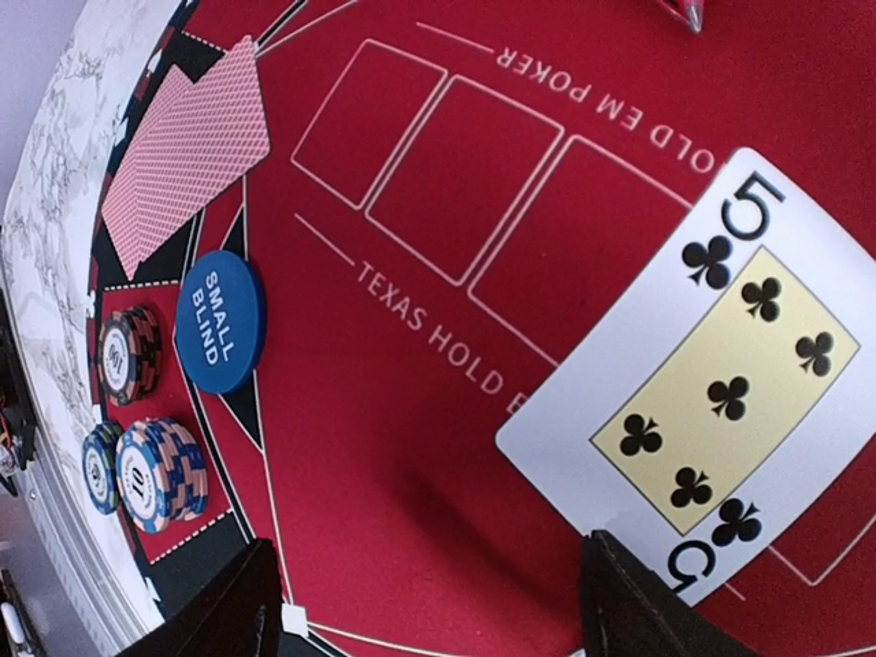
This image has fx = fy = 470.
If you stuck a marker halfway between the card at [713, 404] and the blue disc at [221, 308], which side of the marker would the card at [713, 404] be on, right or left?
right
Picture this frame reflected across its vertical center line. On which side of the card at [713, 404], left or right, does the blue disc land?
right
